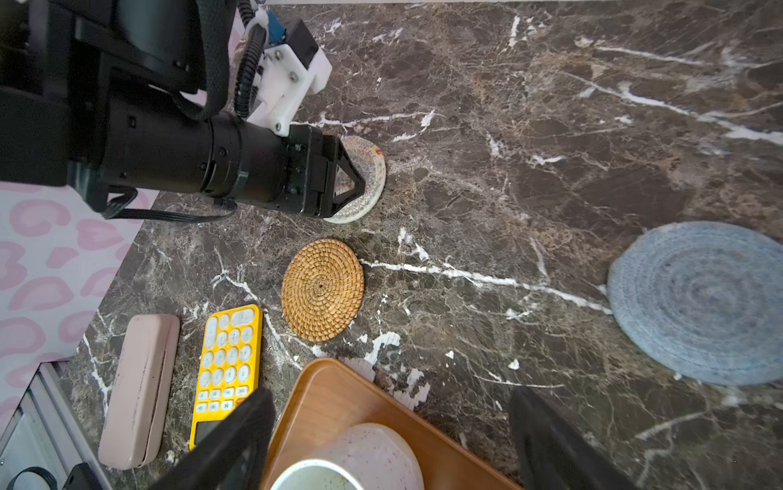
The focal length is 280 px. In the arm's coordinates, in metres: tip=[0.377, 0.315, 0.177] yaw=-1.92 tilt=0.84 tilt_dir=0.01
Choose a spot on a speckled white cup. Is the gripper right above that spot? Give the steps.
Speckled white cup: at (368, 460)
Spot straight below the gripper: (455, 363)
Error right in the image: about -0.049 m
Error up in the image: about -0.051 m
Image right, in the arm's axes = (cos(yaw), sin(yaw)) = (cos(-1.92), sin(-1.92)) = (-0.342, -0.940)
Image up, in the arm's axes = (-sin(yaw), cos(yaw)) = (0.940, -0.342)
Move = error right * image right + error up * image up = -0.049 * (-0.342, -0.940) + (-0.051) * (0.940, -0.342) = (-0.031, 0.064) m
Target = tip + move = (0.377, 0.315) + (-0.031, 0.064) = (0.346, 0.379) m
Length of the move = sqrt((-0.031)^2 + 0.064^2) = 0.071 m
Lined up (within 0.02 m)? 0.071 >= 0.02, so no
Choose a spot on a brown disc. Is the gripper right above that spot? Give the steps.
Brown disc: at (324, 274)
Spot straight below the gripper: (455, 363)
Error right in the image: about -0.137 m
Error up in the image: about 0.085 m
Image right, in the arm's axes = (cos(yaw), sin(yaw)) = (cos(-1.92), sin(-1.92)) = (-0.342, -0.940)
Image up, in the arm's axes = (-sin(yaw), cos(yaw)) = (0.940, -0.342)
Move = error right * image right + error up * image up = -0.137 * (-0.342, -0.940) + 0.085 * (0.940, -0.342) = (0.127, 0.100) m
Target = tip + move = (0.377, 0.315) + (0.127, 0.100) = (0.504, 0.415) m
Length of the move = sqrt(0.127^2 + 0.100^2) = 0.162 m
Lined up (within 0.02 m)? 0.162 >= 0.02, so no
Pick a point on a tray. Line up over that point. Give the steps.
Tray: at (335, 400)
Spot straight below the gripper: (455, 363)
Error right in the image: about -0.118 m
Error up in the image: about -0.033 m
Image right, in the arm's axes = (cos(yaw), sin(yaw)) = (cos(-1.92), sin(-1.92)) = (-0.342, -0.940)
Image up, in the arm's axes = (-sin(yaw), cos(yaw)) = (0.940, -0.342)
Move = error right * image right + error up * image up = -0.118 * (-0.342, -0.940) + (-0.033) * (0.940, -0.342) = (0.009, 0.122) m
Target = tip + move = (0.377, 0.315) + (0.009, 0.122) = (0.386, 0.437) m
Length of the move = sqrt(0.009^2 + 0.122^2) = 0.122 m
Lined up before the move (within 0.02 m)? 0.122 >= 0.02, so no
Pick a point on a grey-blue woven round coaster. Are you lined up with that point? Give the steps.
Grey-blue woven round coaster: at (694, 284)
Spot straight below the gripper: (455, 363)
Error right in the image: about 0.172 m
Error up in the image: about 0.053 m
Image right, in the arm's axes = (cos(yaw), sin(yaw)) = (cos(-1.92), sin(-1.92)) = (-0.342, -0.940)
Image up, in the arm's axes = (-sin(yaw), cos(yaw)) = (0.940, -0.342)
Move = error right * image right + error up * image up = 0.172 * (-0.342, -0.940) + 0.053 * (0.940, -0.342) = (-0.009, -0.180) m
Target = tip + move = (0.377, 0.315) + (-0.009, -0.180) = (0.368, 0.135) m
Length of the move = sqrt((-0.009)^2 + (-0.180)^2) = 0.180 m
Lined up (within 0.02 m)? 0.180 >= 0.02, so no
